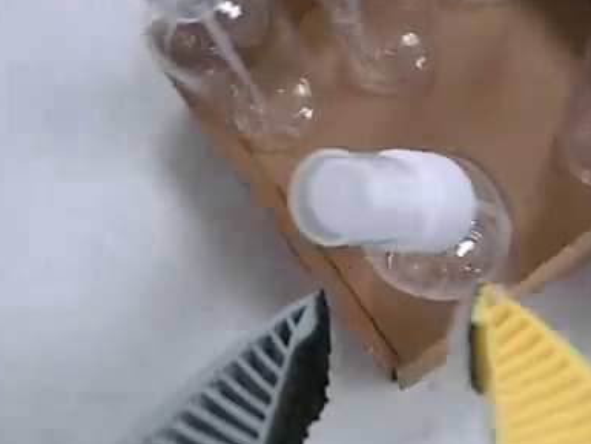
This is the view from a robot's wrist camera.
| point 422,309 depth from viewpoint | 256 mm. |
| point 140,139 range from camera | 298 mm. |
| point 243,152 depth from viewpoint | 261 mm. |
| range to point 290,49 | 238 mm. |
| point 82,217 camera depth | 297 mm. |
| direct distance point 82,217–point 381,120 | 129 mm. |
| viewer distance to point 381,120 | 274 mm. |
| point 561,212 z-depth | 252 mm. |
